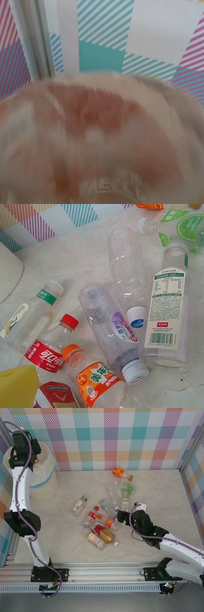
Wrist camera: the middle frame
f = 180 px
How far forward must the end effector still travel before its fingertips come level with the purple-labelled bottle at (113,333)? Report lengths in centimetres. Number only.
Answer: 13.3
In which lateral direction, left or right, does the white-labelled bottle at (169,315) sit relative to the gripper?
Answer: right
aligned with the purple-labelled bottle at (113,333) within 2.7 cm? (Y/N)
Answer: N
Is the red-labelled bottle at (48,352) left or right of the robot hand?
Answer: left
Depth estimate for the red-labelled bottle at (48,352), please. Report lengths in centimetres. Number only.
Answer: 27.5
What distance along the pointing axis separates the jaws from the white-labelled bottle at (169,315)? Report lengths in centimetres. Number only.
Answer: 11.3
